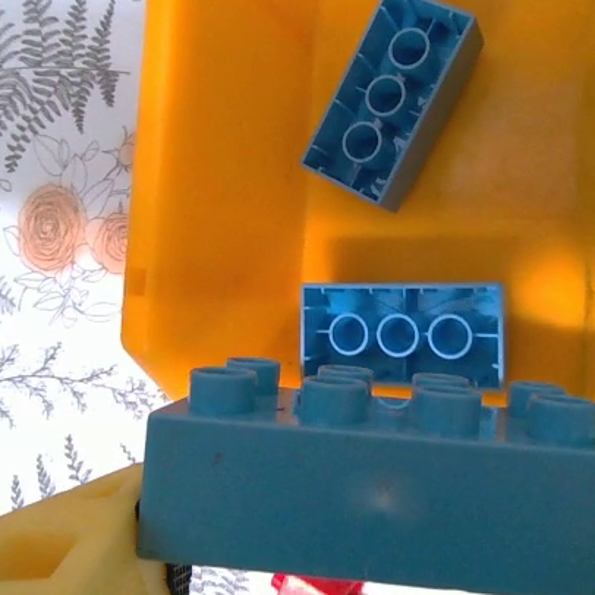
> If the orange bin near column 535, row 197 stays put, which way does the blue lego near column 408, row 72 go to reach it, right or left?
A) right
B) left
A) right
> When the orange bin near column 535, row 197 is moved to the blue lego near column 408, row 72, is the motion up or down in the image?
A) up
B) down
A) up
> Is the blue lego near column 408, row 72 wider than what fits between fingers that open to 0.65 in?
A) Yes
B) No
A) Yes
